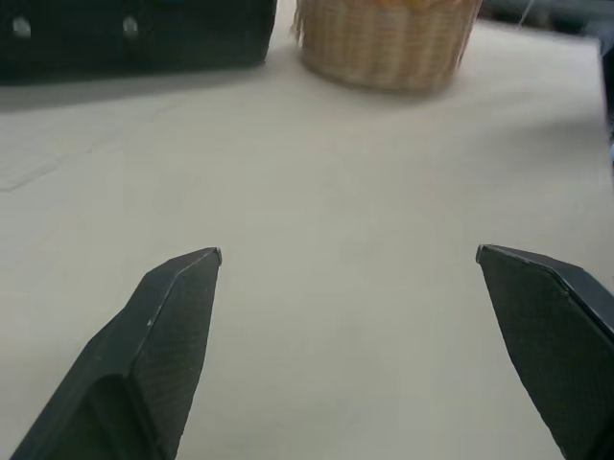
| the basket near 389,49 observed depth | 16 in |
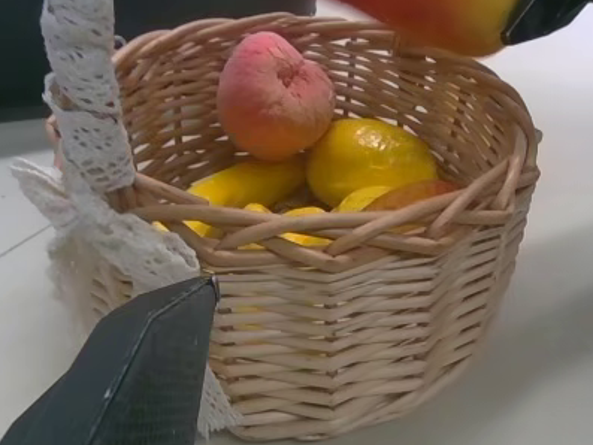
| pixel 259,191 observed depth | 12 in |
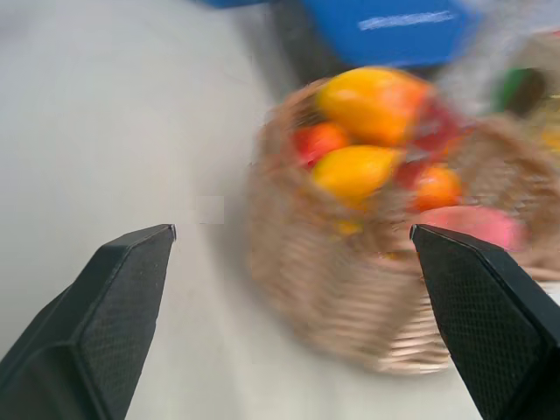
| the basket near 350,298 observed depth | 7 in |
